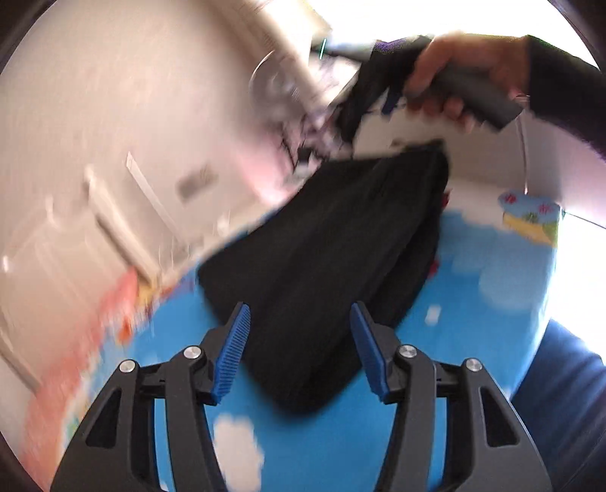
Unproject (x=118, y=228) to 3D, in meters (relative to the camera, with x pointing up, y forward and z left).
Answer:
(0.084, 0.705, 0.713)

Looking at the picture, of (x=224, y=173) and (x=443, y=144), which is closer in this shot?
(x=443, y=144)

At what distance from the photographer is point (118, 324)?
1.757 feet

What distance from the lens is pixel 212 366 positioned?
0.231ft

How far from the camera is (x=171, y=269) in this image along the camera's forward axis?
818 millimetres

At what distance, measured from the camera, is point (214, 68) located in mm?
706

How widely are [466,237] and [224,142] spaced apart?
0.904 metres

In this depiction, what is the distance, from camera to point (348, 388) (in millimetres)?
159

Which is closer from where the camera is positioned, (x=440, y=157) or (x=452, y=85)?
(x=452, y=85)

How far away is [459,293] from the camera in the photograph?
0.175 m

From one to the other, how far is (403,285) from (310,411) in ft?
0.431

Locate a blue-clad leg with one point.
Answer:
[560, 398]

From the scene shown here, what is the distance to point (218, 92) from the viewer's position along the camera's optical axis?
2.479ft

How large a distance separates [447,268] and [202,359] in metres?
0.227

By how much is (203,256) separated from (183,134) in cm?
50.4

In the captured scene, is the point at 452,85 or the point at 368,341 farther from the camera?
the point at 452,85

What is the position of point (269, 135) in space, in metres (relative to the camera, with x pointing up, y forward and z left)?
(0.482, 0.902, 0.135)

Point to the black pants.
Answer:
[326,257]

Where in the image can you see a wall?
(69, 126)

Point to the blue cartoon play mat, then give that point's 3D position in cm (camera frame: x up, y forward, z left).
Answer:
[477, 321], at (-5.9, 14.5, -14.3)

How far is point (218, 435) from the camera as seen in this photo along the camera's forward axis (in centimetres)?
16.0
